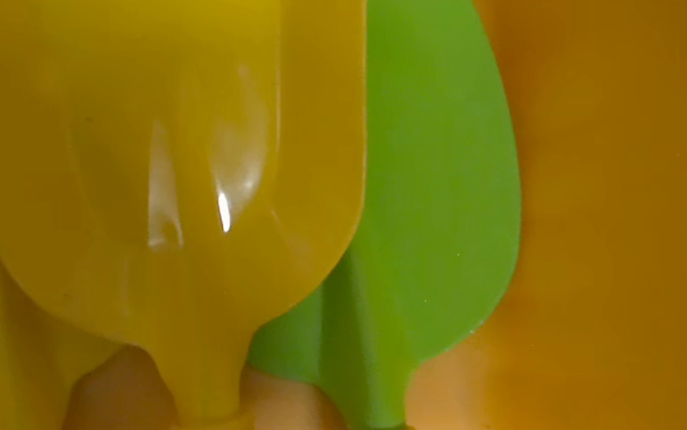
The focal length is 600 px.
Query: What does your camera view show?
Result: It is a close-up of a glossy yellow shovel-like tool overlapping a green one, with part of another yellow object at the lower left and an orange surface behind them.
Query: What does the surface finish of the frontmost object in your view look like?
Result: It is smooth and glossy, with bright white reflections on it.
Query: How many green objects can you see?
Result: You can see one green object.
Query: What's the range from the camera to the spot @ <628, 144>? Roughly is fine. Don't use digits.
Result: eleven centimetres
